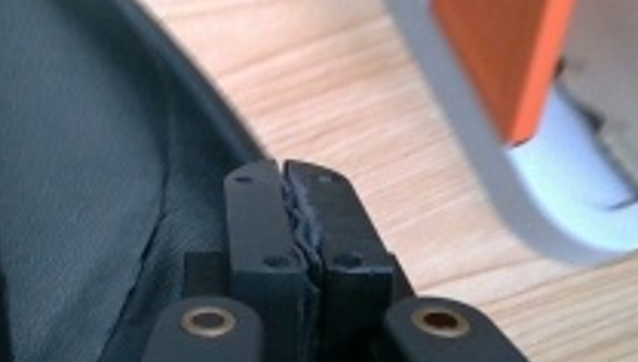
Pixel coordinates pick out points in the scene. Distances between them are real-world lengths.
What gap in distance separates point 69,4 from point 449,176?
9.1 centimetres

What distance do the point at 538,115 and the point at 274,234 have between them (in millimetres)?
83

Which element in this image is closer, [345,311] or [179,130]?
[345,311]

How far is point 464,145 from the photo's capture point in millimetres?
161

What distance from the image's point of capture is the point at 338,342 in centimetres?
8.2

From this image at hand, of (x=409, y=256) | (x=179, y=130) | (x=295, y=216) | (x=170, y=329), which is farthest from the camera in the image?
(x=409, y=256)

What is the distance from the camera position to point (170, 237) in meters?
0.111

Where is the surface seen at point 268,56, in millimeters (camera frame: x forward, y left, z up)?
(153, 12, 28)

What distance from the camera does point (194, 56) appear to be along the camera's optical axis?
0.147 metres

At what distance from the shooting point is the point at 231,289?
0.259 ft

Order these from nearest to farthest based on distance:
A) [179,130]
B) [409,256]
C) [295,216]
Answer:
[295,216] → [179,130] → [409,256]

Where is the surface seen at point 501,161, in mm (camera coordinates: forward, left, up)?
(155, -39, 4)

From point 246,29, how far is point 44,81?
5.2 cm

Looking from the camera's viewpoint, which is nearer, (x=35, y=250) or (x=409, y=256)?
(x=35, y=250)

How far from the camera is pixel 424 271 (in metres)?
0.148

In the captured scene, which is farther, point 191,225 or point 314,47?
point 314,47

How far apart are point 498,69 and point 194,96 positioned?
0.065 m

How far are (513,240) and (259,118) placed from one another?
0.211 ft

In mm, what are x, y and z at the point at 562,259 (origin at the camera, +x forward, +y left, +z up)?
(160, -54, -18)

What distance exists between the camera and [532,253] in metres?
0.160

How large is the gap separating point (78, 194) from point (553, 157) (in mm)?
104

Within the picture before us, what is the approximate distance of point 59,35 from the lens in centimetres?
12.4

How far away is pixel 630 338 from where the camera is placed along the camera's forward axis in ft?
0.526
